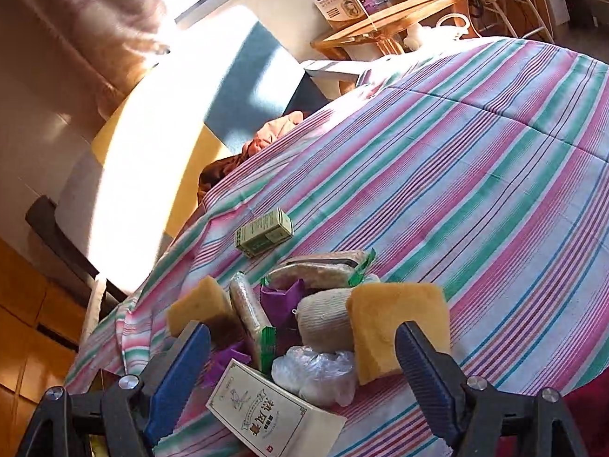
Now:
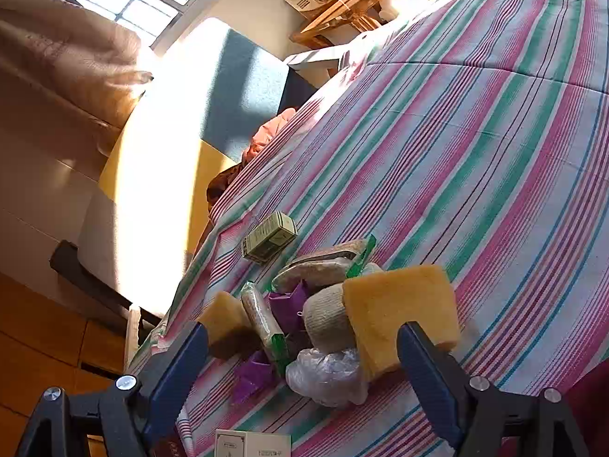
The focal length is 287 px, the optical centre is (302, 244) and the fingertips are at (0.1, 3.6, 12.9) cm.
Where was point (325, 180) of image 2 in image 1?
[330, 188]
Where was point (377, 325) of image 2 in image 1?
[383, 332]
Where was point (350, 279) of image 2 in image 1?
[356, 285]
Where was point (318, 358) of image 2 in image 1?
[310, 356]
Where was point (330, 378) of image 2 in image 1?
[322, 376]
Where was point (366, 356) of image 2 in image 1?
[367, 359]
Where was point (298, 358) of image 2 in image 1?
[288, 353]
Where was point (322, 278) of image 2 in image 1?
[319, 281]
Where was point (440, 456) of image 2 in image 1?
out of view
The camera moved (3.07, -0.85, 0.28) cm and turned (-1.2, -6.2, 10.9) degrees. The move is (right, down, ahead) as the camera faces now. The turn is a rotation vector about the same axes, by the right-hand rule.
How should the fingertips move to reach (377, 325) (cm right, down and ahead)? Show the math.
Same point in image 1: (383, 332)
Lens distortion: small
With the camera's turn undone = (383, 332) rotated by (1.2, 6.2, -10.9) degrees = (432, 308)
Parallax in x = 432 - 377 = 55 px
Pixels from centre = 432 - 302 = 130 px
Depth = (focal length × move right - pixels from centre × move ahead) / parallax = (287 × 3.07 - 130 × 0.28) / 55 = (881.09 - 36.4) / 55 = 844.69 / 55 = 15.4 cm
Right of the camera ≈ 4.3 cm
Down from the camera ≈ 4.6 cm
From the fingertips = (right, down, depth) - fingertips = (4.3, 4.6, 15.4) - (0.1, 3.6, 12.9) = (4.2, 1.0, 2.5) cm
Between the fingers? no
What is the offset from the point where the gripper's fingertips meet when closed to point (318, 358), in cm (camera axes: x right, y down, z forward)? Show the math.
Same point in image 1: (310, 356)
Lens distortion: small
With the camera's turn undone = (310, 356) rotated by (1.2, 6.2, -10.9) degrees = (362, 344)
Parallax in x = 362 - 318 = 44 px
Pixels from centre = 362 - 302 = 60 px
Depth = (focal length × move right - pixels from centre × move ahead) / parallax = (287 × 3.07 - 60 × 0.28) / 44 = (881.09 - 16.8) / 44 = 864.29 / 44 = 19.6 cm
Right of the camera ≈ 1.2 cm
Down from the camera ≈ 8.3 cm
From the fingertips = (right, down, depth) - fingertips = (1.2, 8.3, 19.6) - (0.1, 3.6, 12.9) = (1.1, 4.7, 6.7) cm
Between the fingers? no
